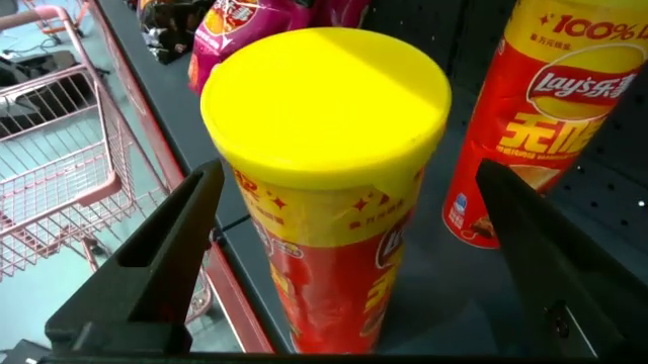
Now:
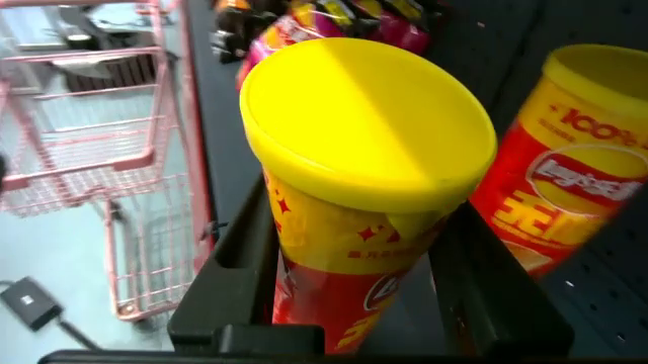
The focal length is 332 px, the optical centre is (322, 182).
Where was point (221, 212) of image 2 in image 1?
[221, 217]
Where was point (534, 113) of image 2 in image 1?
[523, 30]
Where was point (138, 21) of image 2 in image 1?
[46, 42]
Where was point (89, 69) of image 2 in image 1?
[11, 107]
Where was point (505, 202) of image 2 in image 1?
[508, 128]
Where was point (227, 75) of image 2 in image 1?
[175, 74]
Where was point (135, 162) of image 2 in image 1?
[101, 192]
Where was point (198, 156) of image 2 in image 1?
[173, 167]
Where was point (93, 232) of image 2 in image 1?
[79, 273]
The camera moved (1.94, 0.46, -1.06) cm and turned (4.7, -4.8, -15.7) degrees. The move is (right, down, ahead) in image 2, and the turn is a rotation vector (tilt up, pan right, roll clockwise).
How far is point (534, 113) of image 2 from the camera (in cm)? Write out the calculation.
In image 1: (523, 30)
Lens distortion: small
Corrected for the turn = (523, 30) rotated by (-4.7, 4.8, 15.7) degrees = (589, 118)
Parallax in x = 589 − 534 = 55 px
Pixels from centre = 589 − 322 = 267 px
Depth = (focal length × move right − pixels from centre × move ahead) / parallax = (332 × 1.94 − 267 × (-1.06)) / 55 = (644.08 − (-283.02)) / 55 = 927.1 / 55 = 16.9 cm
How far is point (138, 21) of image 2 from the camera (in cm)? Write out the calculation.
In image 1: (46, 42)
Lens distortion: small
Corrected for the turn = (46, 42) rotated by (-4.7, 4.8, 15.7) degrees = (138, 21)
Parallax in x = 138 − 138 = 0 px, too small to triangulate
Depth ≈ 261.8 cm
